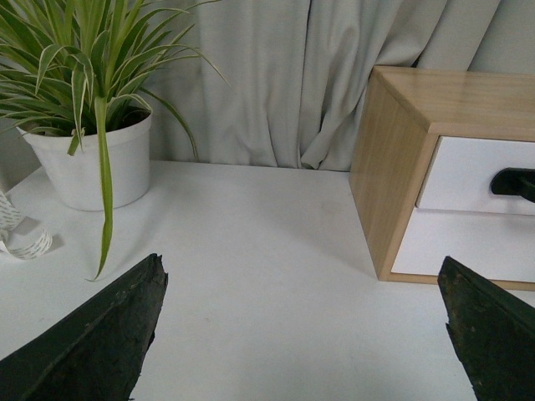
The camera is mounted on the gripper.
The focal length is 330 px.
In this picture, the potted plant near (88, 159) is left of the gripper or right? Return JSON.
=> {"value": "left"}
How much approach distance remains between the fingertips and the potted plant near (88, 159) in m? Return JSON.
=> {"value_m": 0.336}
